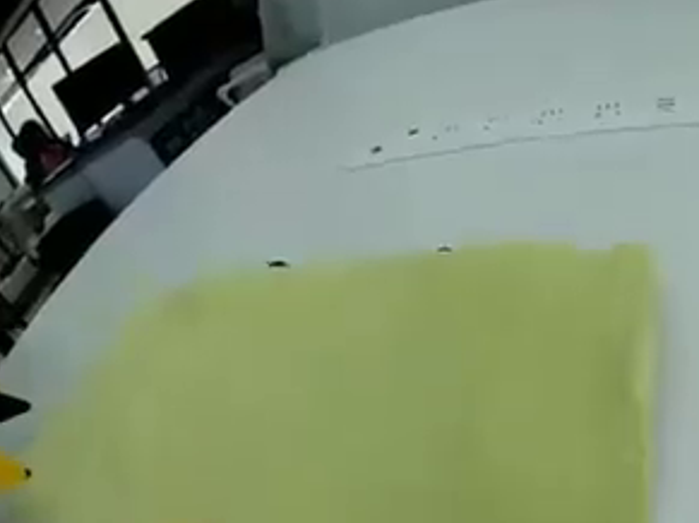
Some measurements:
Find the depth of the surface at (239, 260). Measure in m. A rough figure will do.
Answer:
around 0.38 meters
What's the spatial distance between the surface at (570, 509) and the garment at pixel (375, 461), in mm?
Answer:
around 76 millimeters
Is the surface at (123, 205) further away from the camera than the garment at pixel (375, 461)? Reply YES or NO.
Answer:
YES
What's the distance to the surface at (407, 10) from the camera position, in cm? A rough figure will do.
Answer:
around 98 centimeters
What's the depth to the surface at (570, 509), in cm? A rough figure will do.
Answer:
around 13 centimeters
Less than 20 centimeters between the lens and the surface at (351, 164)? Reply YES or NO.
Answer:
NO
